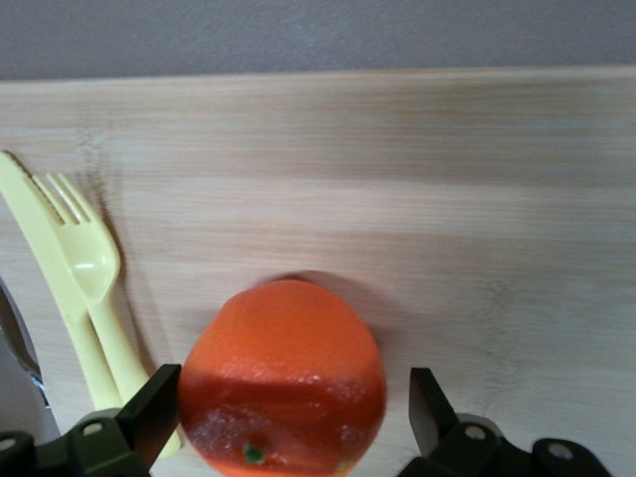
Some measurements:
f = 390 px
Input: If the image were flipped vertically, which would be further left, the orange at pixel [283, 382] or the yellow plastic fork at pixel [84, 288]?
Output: The yellow plastic fork
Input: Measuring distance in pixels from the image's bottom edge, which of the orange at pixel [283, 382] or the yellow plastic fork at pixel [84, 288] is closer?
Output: The orange
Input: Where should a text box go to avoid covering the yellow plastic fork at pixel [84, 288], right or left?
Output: Right
